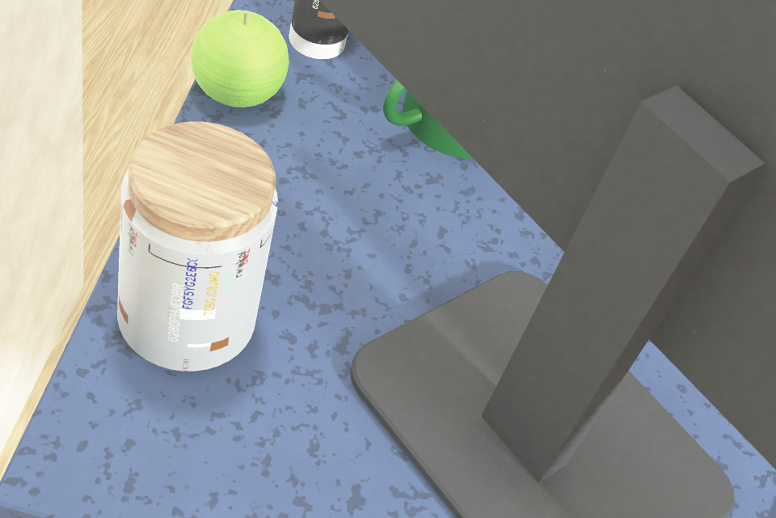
1. Camera distance of the surface at (187, 69)? (Unit: m) Answer in a sentence.
It's 2.011 m away.
2. Camera distance of the surface at (693, 216)? (Unit: m) Answer in a sentence.
It's 0.498 m away.
3. Camera distance of the surface at (23, 108)? (Unit: m) Answer in a sentence.
It's 1.170 m away.
4. Camera distance of the jar at (194, 244)? (Unit: m) Answer in a sentence.
It's 0.595 m away.
5. Camera distance of the surface at (221, 3)? (Unit: m) Answer in a sentence.
It's 2.147 m away.
6. Camera distance of the surface at (760, 447)? (Unit: m) Answer in a sentence.
It's 0.556 m away.
